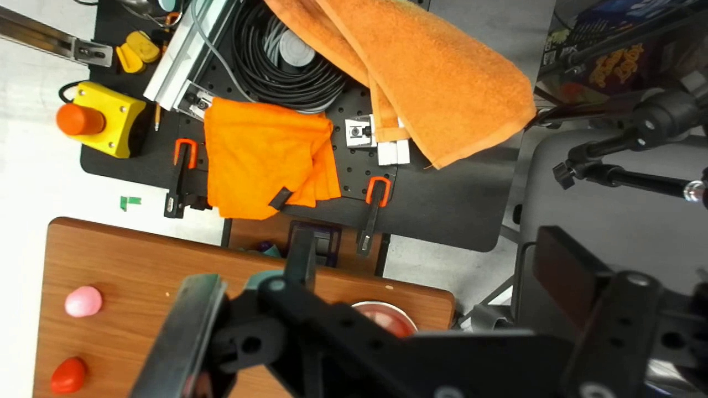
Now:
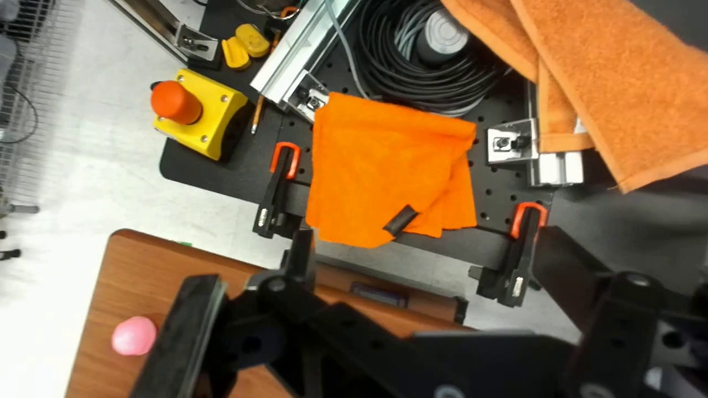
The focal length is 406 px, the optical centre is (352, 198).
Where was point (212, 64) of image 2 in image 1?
[111, 70]
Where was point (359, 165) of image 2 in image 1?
[243, 157]
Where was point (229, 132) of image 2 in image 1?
[134, 133]
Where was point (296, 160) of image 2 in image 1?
[195, 152]
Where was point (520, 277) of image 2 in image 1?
[367, 236]
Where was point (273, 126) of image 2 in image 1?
[173, 123]
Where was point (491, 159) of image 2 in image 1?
[348, 144]
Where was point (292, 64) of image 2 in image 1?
[177, 75]
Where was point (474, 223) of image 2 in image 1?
[339, 194]
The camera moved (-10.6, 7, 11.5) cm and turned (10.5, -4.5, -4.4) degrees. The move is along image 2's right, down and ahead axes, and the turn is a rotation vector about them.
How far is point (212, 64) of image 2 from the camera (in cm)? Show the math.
Same point in image 1: (111, 70)
Lens distortion: small
With the camera's turn undone = (111, 70) rotated by (-10.5, 4.5, 4.4) degrees = (168, 136)
Parallax in y = 136 - 64 = 72 px
Pixels from centre = 136 - 198 = -62 px
Depth = (focal length * move down - pixels from centre * move ahead) / parallax = (406 * 7 - (-62) * 11.5) / 72 = (2842 - (-713)) / 72 = 3555 / 72 = 49.4 cm
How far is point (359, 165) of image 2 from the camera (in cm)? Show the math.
Same point in image 1: (243, 157)
Lens distortion: small
With the camera's turn undone = (243, 157) rotated by (-10.5, 4.5, 4.4) degrees = (277, 225)
Parallax in x = 277 - 359 = -82 px
Pixels from centre = 277 - 352 = -75 px
Depth = (focal length * move right - pixels from centre * move ahead) / parallax = (406 * (-10.6) - (-75) * 11.5) / (-82) = (-4303.6 - (-862.5)) / (-82) = -3441.1 / (-82) = 42.0 cm
